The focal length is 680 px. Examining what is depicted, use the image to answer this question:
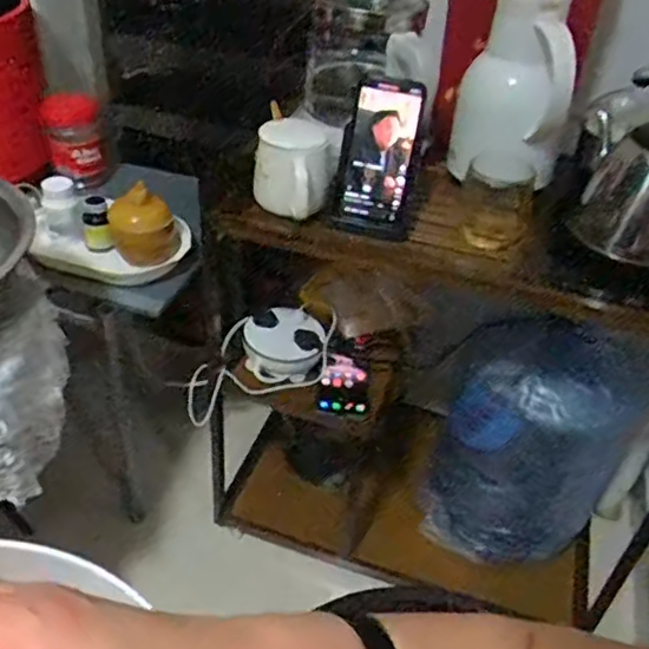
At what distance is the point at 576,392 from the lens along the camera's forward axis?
3.148 ft

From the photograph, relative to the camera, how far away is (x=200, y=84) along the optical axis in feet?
4.68

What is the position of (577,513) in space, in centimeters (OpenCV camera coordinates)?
(44.6, 33.4, 120.5)

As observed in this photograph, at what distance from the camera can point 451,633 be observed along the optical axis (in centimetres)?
38.2

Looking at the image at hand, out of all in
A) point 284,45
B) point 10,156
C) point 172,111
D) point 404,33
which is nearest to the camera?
point 404,33

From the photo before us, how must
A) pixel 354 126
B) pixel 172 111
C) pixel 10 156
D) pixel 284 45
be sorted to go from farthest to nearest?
pixel 172 111
pixel 284 45
pixel 10 156
pixel 354 126

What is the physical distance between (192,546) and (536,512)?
625 mm

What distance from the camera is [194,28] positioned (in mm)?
1389

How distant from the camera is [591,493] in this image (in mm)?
1158

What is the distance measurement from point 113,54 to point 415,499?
113.1 cm

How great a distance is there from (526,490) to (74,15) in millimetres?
1263

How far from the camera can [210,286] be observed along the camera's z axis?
107.0 centimetres

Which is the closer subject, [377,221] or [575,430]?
[377,221]

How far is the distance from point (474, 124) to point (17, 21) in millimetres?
724

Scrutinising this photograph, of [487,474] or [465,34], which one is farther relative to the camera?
[487,474]

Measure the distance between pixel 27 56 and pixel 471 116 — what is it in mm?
723

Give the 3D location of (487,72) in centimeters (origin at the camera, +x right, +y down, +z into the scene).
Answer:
(21.1, -32.6, 88.4)

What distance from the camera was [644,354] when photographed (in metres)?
0.83

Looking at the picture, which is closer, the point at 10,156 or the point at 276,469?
the point at 10,156

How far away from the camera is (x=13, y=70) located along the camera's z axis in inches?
42.00

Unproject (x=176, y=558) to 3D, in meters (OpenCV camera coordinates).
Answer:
(-0.272, 0.431, 1.257)

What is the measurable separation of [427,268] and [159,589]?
31.25 inches

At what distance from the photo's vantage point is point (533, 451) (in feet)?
3.55
